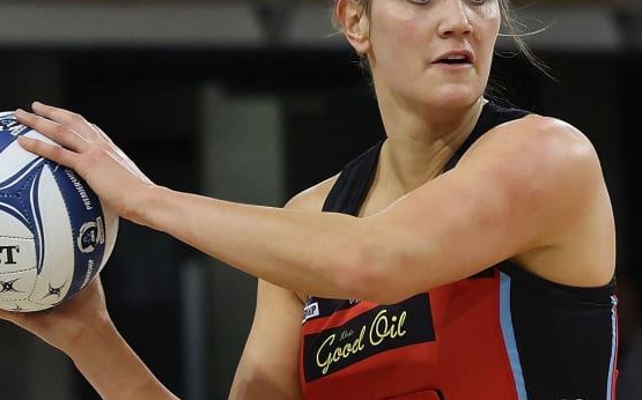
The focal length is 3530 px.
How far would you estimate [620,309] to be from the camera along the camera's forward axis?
15596 millimetres

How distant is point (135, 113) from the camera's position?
18216 millimetres

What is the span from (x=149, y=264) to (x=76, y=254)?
44.7 ft

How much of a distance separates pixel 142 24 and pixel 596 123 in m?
5.41

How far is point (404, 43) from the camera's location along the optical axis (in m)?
4.35

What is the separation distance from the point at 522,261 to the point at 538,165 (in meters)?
0.17

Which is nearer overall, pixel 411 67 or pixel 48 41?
pixel 411 67

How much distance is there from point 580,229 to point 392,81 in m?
0.36

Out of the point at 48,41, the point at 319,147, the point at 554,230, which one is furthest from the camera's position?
the point at 319,147

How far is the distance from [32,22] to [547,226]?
10.4 meters

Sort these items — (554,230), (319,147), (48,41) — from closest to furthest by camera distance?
(554,230) < (48,41) < (319,147)

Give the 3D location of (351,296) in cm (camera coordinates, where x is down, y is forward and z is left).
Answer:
(11, 399, -3)

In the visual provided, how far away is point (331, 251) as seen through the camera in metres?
3.95

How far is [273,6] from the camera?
14.9 meters

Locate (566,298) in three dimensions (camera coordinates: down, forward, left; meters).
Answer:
(0.12, 4.30, -0.30)

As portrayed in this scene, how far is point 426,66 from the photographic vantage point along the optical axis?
171 inches

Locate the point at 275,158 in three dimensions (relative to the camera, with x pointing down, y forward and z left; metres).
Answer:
(-0.21, 17.71, 0.23)

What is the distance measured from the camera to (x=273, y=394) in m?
4.78

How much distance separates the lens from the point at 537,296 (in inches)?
169

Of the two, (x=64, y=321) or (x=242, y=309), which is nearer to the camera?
(x=64, y=321)

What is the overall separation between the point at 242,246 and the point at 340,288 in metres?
0.12

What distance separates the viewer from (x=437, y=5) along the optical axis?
4317 mm

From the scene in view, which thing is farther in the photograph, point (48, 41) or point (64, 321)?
point (48, 41)
